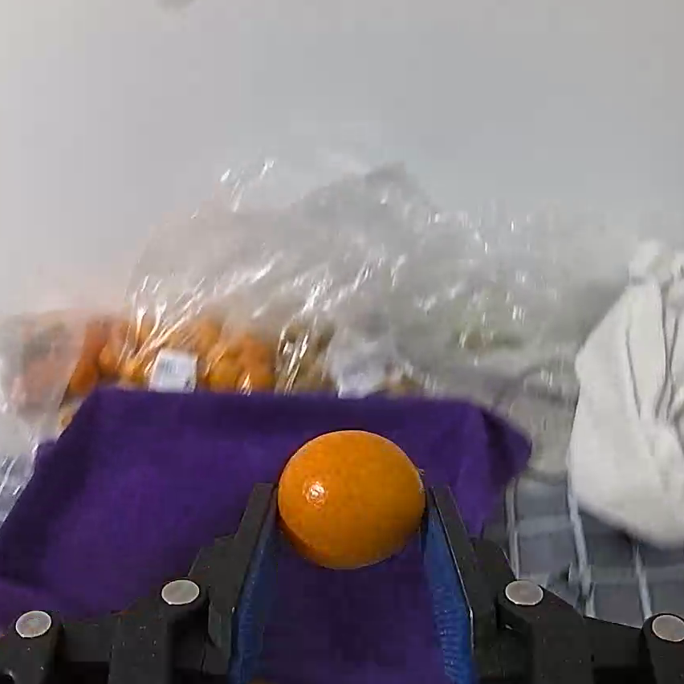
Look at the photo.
Operator: How wide should I open the fingers to get around the round orange citrus fruit at [352, 498] in cm? Roughly is fine.
Robot: Approx. 3 cm.
Operator: Pick the farther one: the round orange citrus fruit at [352, 498] or the white cloth.
Robot: The white cloth.
Operator: Tell me the distance between the white cloth at [656, 441] and the round orange citrus fruit at [352, 498]. Measure in cm. Roughly is fine.
Robot: Approx. 23 cm.
